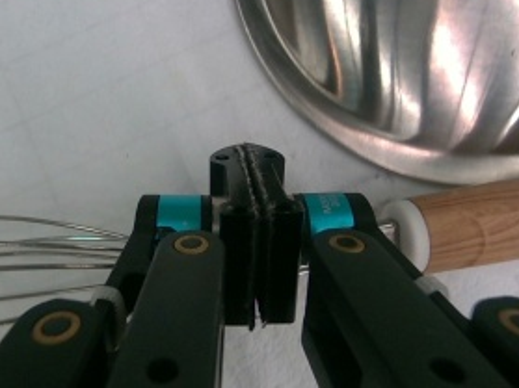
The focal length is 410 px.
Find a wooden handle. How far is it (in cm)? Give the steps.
Location: (501, 221)
Endpoints: (502, 182), (515, 257)
Span in the image = √((515 - 502)² + (257 - 182)²) = 76 px
True span ≈ 2.0 cm
Depth = focal length · true span / span in the image = 410 · 2.0 / 76 = 10.8 cm
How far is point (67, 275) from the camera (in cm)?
12.2
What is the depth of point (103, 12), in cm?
12.9
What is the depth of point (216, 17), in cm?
12.8
